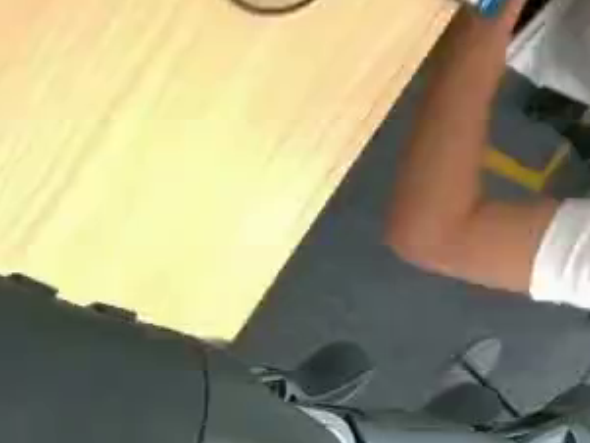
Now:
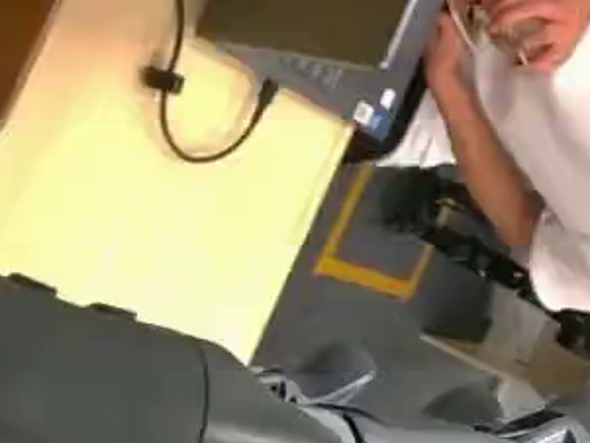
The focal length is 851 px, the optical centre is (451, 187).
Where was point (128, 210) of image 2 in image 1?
[170, 54]
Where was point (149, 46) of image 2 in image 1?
out of view
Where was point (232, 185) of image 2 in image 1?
[296, 51]
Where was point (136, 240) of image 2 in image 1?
[178, 88]
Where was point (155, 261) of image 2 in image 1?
[200, 115]
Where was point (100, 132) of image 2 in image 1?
out of view
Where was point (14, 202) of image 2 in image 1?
[30, 24]
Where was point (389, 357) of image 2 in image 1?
hidden
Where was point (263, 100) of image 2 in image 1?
out of view
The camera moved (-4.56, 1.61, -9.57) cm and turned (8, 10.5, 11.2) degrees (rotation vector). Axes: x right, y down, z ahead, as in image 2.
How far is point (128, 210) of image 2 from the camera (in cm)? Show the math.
Match in image 1: (170, 54)
Lens distortion: small
Corrected for the turn = (170, 54) rotated by (-8, -10.5, -11.2) degrees = (-23, 245)
Disparity in x = -23 - 128 = -151 px
Pixels from centre = -23 - 451 = -474 px
Depth = (focal length · move right - pixels from centre · move ahead) / disparity = (851 · (-4.56) - (-474) · (-9.57)) / (-151) = (-3880.56 - 4536.18) / (-151) = -8416.74 / (-151) = 55.7 cm
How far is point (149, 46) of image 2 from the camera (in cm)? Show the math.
Match in image 1: out of view, so can't triangulate
Depth ≈ 53.0 cm
